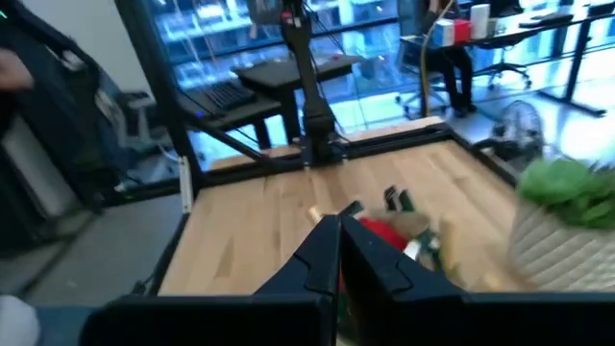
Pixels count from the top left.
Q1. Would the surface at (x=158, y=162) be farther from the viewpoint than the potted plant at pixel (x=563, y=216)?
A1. yes

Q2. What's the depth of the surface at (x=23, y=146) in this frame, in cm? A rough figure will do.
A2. approx. 230cm

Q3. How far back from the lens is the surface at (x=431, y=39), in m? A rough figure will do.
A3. approx. 2.43m

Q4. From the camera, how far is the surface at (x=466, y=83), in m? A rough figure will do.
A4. approx. 2.95m

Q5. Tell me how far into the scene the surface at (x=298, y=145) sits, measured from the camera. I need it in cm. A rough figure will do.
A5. approx. 101cm

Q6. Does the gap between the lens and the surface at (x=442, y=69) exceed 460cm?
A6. no

